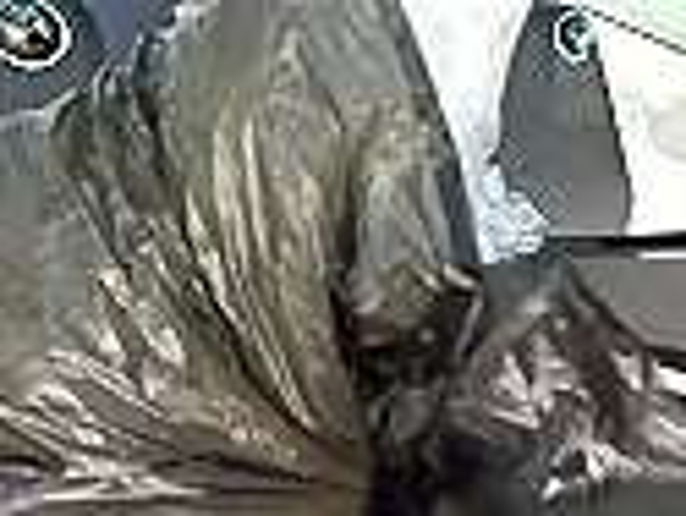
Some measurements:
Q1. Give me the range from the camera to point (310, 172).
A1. 12.6 cm

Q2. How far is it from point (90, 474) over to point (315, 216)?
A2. 8.9 cm

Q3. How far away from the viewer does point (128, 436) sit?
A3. 12.7 cm

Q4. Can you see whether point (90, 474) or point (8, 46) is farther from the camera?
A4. Point (8, 46)

